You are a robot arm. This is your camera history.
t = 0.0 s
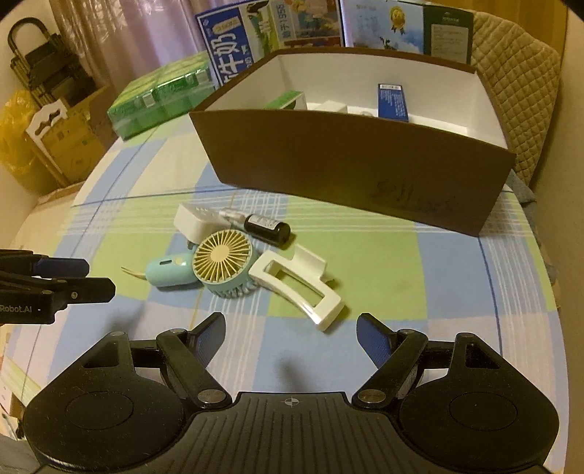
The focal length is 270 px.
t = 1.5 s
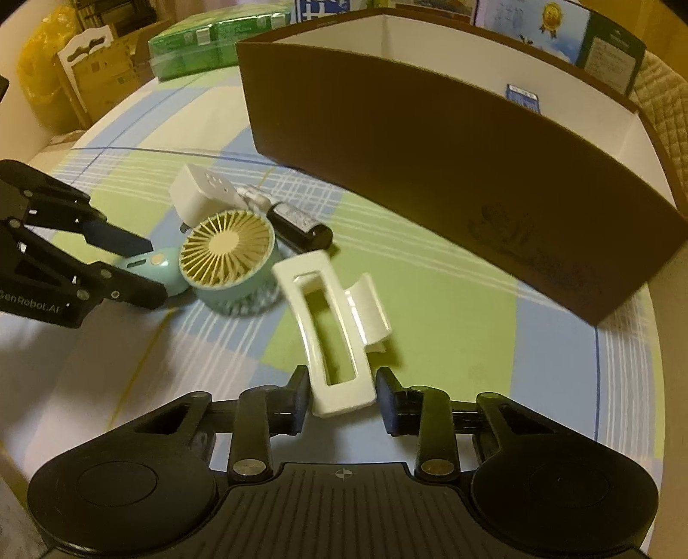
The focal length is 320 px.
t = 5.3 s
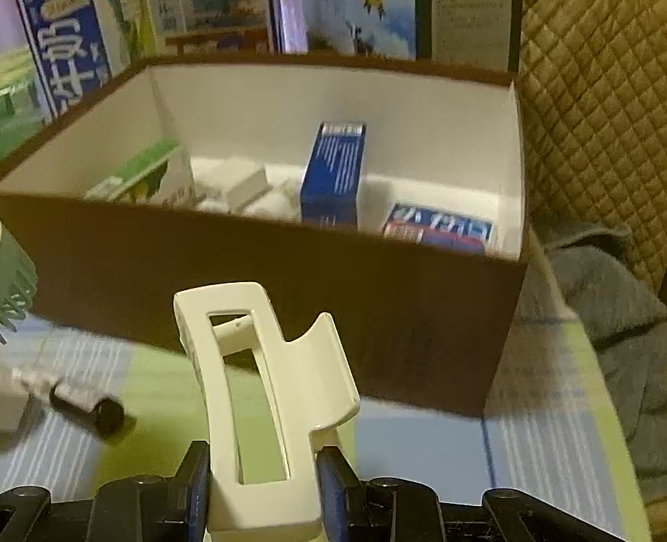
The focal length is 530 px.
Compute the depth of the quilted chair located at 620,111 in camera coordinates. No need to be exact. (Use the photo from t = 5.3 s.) approx. 66 cm
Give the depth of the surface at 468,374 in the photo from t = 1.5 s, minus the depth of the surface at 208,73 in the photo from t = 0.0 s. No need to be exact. -31 cm
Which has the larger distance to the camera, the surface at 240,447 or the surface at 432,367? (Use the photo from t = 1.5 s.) the surface at 432,367
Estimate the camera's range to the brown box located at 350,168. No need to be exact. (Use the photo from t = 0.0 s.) approx. 26 cm
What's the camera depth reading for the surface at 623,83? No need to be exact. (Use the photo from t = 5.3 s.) approx. 64 cm
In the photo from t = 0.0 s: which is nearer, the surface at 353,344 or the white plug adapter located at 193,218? the surface at 353,344
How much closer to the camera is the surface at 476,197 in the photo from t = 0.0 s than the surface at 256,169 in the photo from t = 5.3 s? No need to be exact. 26 cm
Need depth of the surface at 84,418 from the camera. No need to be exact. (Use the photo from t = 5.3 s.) approx. 28 cm
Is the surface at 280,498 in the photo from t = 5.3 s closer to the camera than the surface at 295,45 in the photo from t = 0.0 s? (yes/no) yes
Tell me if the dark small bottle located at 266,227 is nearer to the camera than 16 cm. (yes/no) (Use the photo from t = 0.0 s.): no
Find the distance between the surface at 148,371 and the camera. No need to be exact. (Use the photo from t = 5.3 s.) approx. 33 cm
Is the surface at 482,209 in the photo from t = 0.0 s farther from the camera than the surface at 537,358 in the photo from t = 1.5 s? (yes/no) yes
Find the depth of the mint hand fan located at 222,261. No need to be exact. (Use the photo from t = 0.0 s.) approx. 25 cm
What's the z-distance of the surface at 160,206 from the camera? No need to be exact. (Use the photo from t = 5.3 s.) approx. 26 cm
